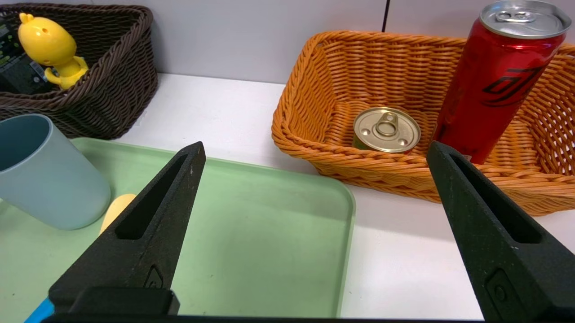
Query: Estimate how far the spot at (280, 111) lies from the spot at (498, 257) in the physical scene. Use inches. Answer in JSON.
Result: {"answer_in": 8}
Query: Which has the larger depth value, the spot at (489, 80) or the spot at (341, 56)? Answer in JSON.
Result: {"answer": "spot at (341, 56)"}
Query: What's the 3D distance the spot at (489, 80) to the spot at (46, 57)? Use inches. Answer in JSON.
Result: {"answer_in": 19}
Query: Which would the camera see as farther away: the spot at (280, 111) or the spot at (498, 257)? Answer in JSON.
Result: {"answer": "spot at (280, 111)"}
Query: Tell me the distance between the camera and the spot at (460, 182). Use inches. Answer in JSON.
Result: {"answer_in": 4}
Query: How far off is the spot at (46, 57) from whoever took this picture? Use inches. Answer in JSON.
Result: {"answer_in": 14}
